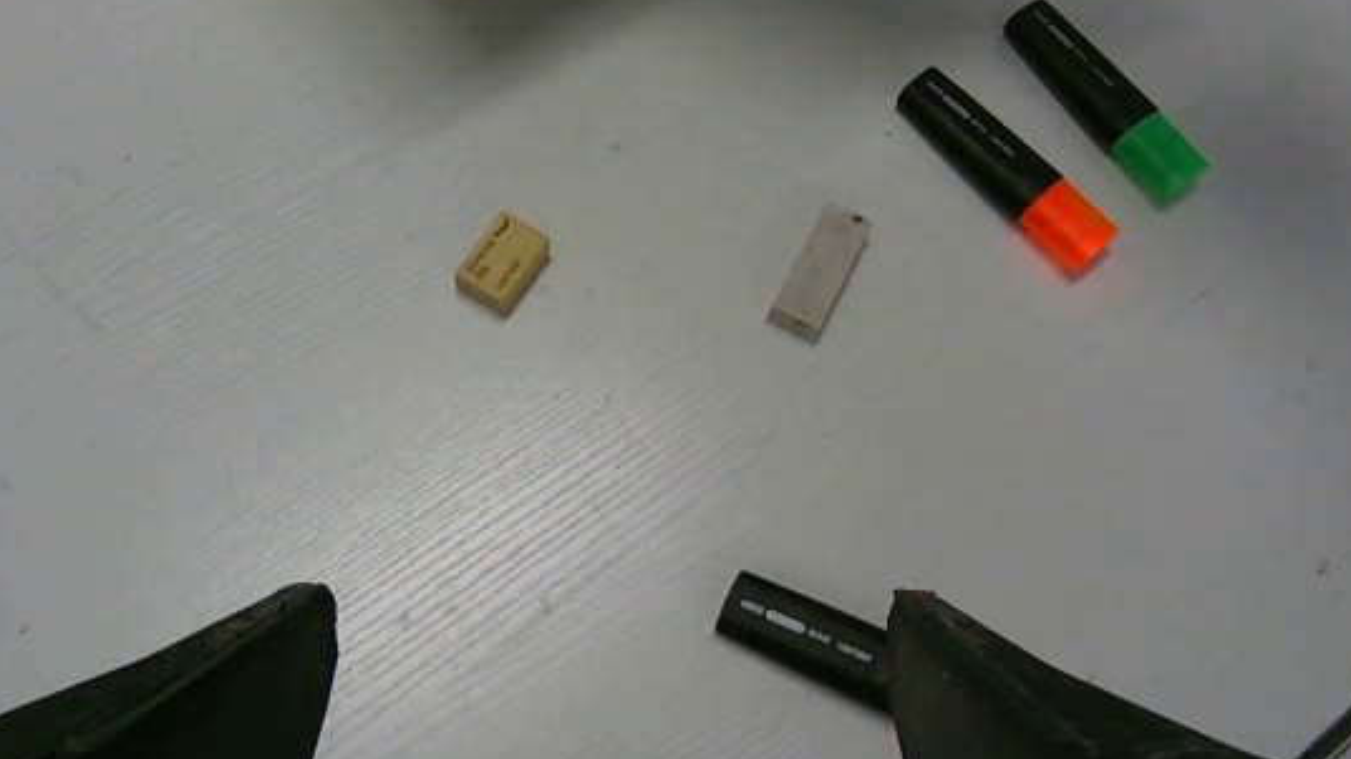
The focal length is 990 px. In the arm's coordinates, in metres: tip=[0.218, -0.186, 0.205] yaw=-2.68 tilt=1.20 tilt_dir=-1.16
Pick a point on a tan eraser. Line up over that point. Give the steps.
Tan eraser: at (505, 260)
Going straight down, the gripper lands at: (550, 727)
Error right in the image ~ -0.023 m
Error up in the image ~ 0.167 m
Image right, in the arm's axes = (cos(yaw), sin(yaw)) = (cos(-2.68), sin(-2.68)) = (-0.895, -0.445)
Image up, in the arm's axes = (-sin(yaw), cos(yaw)) = (0.445, -0.895)
Move = error right * image right + error up * image up = -0.023 * (-0.895, -0.445) + 0.167 * (0.445, -0.895) = (0.095, -0.139) m
Goal = tip + move = (0.218, -0.186) + (0.095, -0.139) = (0.313, -0.325) m
Length of the move = sqrt(0.095**2 + (-0.139)**2) = 0.168 m
Lined up already (within 0.02 m)? 0.168 >= 0.02, so no
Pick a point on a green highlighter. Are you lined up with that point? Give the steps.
Green highlighter: at (1082, 79)
Going straight down, the gripper lands at: (550, 727)
Error right in the image ~ 0.215 m
Error up in the image ~ 0.268 m
Image right, in the arm's axes = (cos(yaw), sin(yaw)) = (cos(-2.68), sin(-2.68)) = (-0.895, -0.445)
Image up, in the arm's axes = (-sin(yaw), cos(yaw)) = (0.445, -0.895)
Move = error right * image right + error up * image up = 0.215 * (-0.895, -0.445) + 0.268 * (0.445, -0.895) = (-0.073, -0.336) m
Goal = tip + move = (0.218, -0.186) + (-0.073, -0.336) = (0.145, -0.522) m
Length of the move = sqrt((-0.073)**2 + (-0.336)**2) = 0.344 m
Lined up (within 0.02 m)? 0.344 >= 0.02, so no
